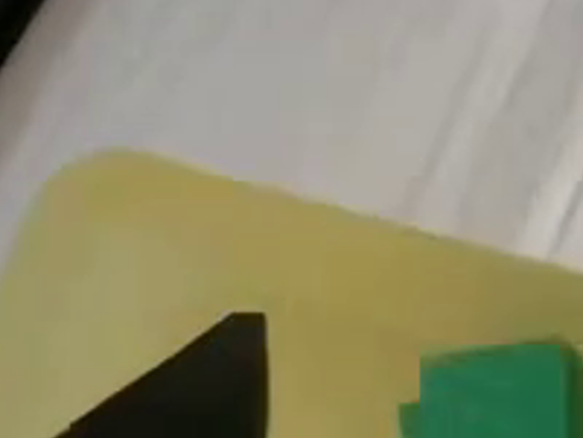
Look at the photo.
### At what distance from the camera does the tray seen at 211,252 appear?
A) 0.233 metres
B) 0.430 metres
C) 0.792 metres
A

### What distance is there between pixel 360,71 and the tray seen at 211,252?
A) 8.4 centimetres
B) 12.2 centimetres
A

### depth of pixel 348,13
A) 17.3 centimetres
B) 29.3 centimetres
B

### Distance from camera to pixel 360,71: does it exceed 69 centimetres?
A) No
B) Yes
A

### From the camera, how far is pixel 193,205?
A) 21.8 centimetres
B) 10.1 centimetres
A

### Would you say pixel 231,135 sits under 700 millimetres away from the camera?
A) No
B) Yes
B

